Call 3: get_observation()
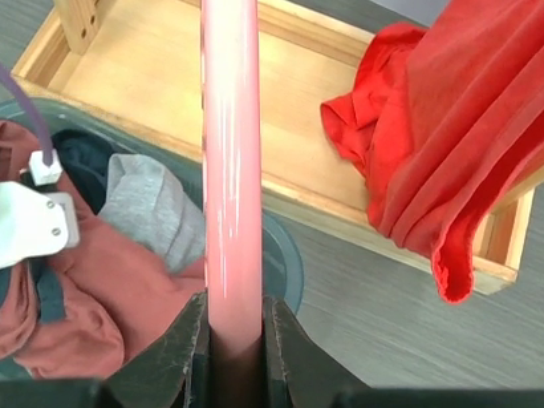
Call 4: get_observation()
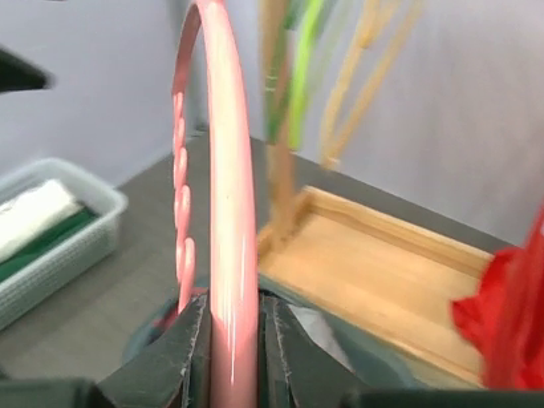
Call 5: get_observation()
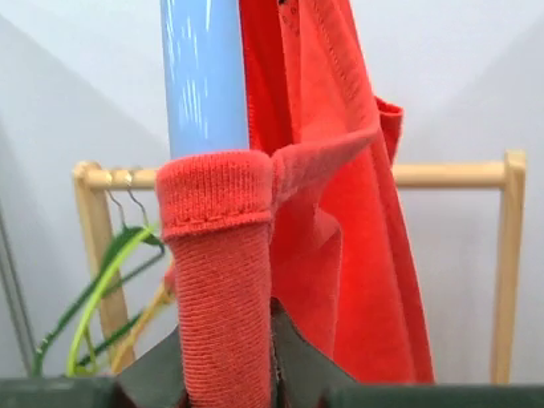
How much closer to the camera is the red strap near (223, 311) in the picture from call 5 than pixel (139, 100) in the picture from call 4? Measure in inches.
41.8 inches
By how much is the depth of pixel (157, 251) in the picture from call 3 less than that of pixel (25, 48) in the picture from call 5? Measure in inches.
20.8 inches
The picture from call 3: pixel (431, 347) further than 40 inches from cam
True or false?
false
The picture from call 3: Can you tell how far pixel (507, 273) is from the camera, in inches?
21.0 inches
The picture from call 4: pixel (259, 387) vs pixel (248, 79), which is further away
pixel (248, 79)
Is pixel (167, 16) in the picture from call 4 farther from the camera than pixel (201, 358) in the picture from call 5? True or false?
true
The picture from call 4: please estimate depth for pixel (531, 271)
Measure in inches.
17.3 inches
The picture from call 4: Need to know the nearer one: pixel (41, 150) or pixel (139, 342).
pixel (139, 342)
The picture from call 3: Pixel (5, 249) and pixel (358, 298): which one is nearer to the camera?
pixel (5, 249)
